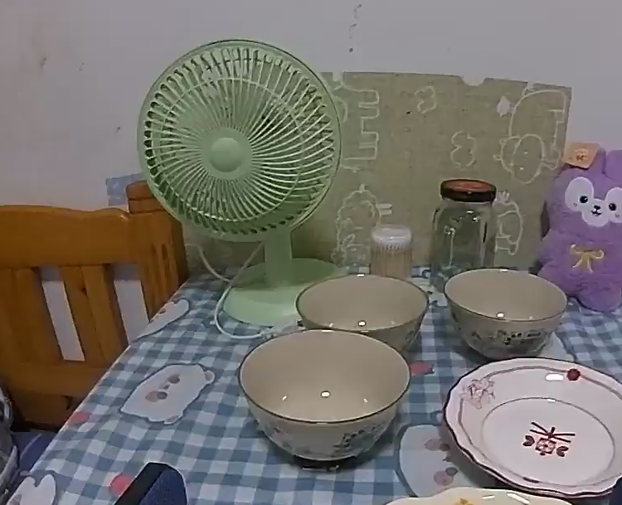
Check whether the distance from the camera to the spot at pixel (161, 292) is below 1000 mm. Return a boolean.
True
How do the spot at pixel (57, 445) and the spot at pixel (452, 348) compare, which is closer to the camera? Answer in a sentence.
The spot at pixel (57, 445) and the spot at pixel (452, 348) differ in depth, and the closer of them is the spot at pixel (57, 445).
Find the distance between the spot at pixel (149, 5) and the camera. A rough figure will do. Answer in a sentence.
From the viewpoint of this photo, the spot at pixel (149, 5) is 664 mm away.
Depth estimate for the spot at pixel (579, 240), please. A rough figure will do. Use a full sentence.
The distance between the camera and the spot at pixel (579, 240) comes out to 583 mm.
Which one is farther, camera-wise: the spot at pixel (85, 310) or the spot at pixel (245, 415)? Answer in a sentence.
Between the spot at pixel (85, 310) and the spot at pixel (245, 415), the more distant from the lens is the spot at pixel (85, 310).
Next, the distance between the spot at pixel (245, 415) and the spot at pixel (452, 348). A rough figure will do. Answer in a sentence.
The 3D distance between the spot at pixel (245, 415) and the spot at pixel (452, 348) comes to 230 mm.
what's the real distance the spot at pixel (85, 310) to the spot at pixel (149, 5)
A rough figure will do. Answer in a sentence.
The direct distance between the spot at pixel (85, 310) and the spot at pixel (149, 5) works out to 504 mm.
